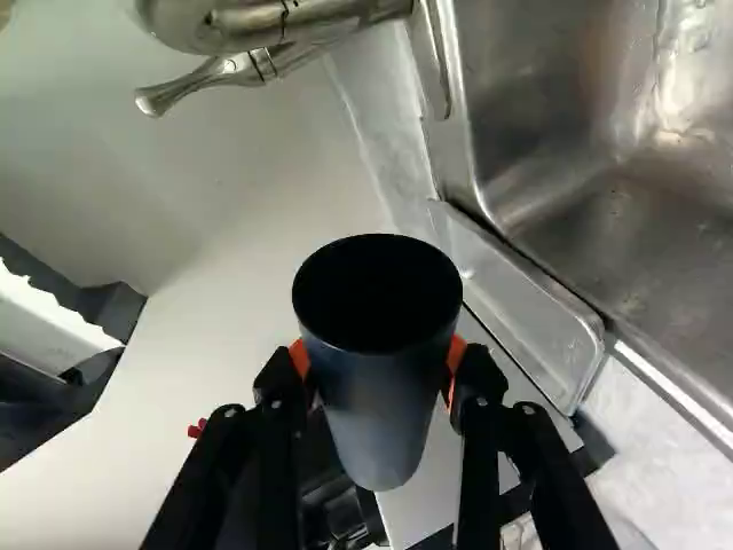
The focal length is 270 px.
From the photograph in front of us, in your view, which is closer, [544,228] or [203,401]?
[544,228]

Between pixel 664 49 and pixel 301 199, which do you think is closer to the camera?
pixel 664 49

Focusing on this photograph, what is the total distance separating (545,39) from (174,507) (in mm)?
432

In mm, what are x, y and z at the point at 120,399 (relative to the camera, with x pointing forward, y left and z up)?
(572, 545, -242)

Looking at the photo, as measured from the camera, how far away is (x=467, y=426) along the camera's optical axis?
0.114 m

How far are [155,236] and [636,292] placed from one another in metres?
0.599

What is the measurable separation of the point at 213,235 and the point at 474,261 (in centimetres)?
43.9

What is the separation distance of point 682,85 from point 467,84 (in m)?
0.220

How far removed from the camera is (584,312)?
24.6cm

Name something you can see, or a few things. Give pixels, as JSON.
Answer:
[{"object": "dark cup", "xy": [385, 401]}]

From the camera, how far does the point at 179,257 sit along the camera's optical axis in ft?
1.439

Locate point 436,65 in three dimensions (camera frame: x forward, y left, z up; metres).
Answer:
(0.279, -0.062, 0.226)

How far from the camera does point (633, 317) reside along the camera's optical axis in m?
0.237

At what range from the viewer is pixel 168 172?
366 mm

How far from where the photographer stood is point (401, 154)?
16.80 inches

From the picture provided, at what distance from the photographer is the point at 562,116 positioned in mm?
317

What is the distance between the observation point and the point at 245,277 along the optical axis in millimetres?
499

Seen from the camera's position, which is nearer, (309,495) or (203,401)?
(309,495)
